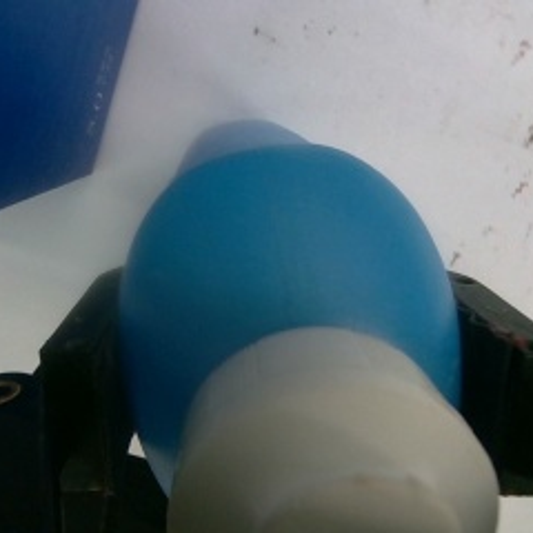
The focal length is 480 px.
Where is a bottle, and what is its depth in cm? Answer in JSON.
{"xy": [292, 354], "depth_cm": 6.1}
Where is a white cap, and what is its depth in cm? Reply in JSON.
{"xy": [332, 447], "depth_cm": 5.0}
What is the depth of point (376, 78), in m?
0.216
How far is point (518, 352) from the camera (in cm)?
7.5
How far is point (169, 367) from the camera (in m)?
0.077
